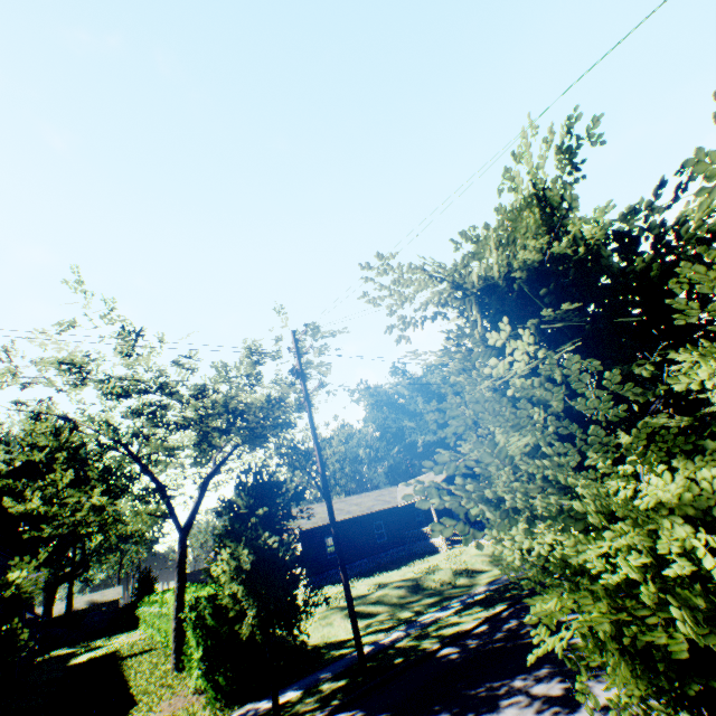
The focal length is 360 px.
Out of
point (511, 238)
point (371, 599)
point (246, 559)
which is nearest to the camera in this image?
point (511, 238)

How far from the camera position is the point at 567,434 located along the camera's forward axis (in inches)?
109

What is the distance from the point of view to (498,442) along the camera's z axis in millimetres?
2791

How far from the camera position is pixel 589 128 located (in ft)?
9.65

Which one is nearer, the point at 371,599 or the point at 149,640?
the point at 371,599

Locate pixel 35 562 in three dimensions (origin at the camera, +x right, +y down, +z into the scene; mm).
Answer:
(-8170, 5168, 9062)

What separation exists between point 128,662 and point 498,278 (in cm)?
2592

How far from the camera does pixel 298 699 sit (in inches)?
395

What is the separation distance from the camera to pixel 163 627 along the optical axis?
20.8 meters

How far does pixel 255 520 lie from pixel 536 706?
7.58 m

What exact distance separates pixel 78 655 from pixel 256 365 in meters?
30.1

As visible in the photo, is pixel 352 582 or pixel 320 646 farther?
pixel 352 582

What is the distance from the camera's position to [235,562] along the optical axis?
9.78 metres

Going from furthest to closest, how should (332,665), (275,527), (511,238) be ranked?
(332,665) > (275,527) > (511,238)

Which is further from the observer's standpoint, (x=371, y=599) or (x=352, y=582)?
(x=352, y=582)

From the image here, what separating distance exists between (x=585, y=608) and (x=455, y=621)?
13574 millimetres

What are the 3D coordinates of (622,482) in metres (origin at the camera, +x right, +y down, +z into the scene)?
(1.48, 0.70, 2.01)

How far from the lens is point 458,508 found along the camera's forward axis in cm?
267

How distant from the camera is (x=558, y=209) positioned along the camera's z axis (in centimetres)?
272

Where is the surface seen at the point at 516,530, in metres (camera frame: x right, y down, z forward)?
(1.35, 1.47, 3.05)

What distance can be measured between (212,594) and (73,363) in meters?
9.12

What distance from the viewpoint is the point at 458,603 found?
15.0 metres

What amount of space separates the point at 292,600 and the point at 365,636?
6472mm
